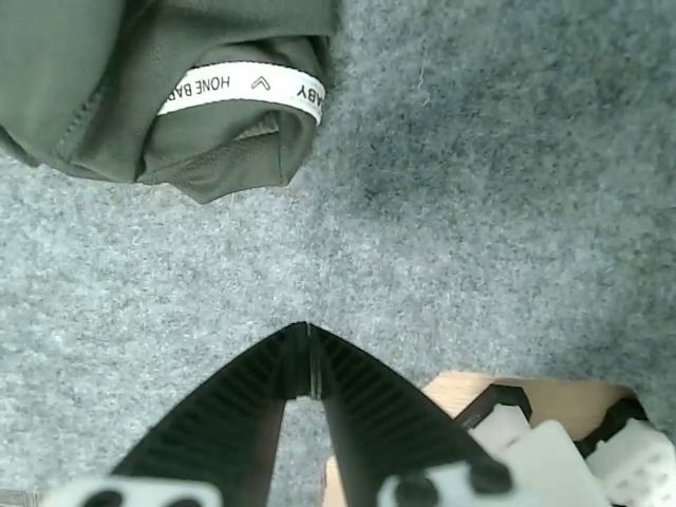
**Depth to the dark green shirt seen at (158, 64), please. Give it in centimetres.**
around 13.4 centimetres

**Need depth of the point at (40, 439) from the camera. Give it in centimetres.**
around 20.8 centimetres

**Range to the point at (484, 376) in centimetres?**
around 19.7 centimetres

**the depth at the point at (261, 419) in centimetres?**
around 9.5 centimetres

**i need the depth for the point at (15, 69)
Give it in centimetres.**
around 11.6 centimetres

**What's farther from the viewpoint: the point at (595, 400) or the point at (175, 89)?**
the point at (595, 400)

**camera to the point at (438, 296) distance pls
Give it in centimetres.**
around 17.6 centimetres

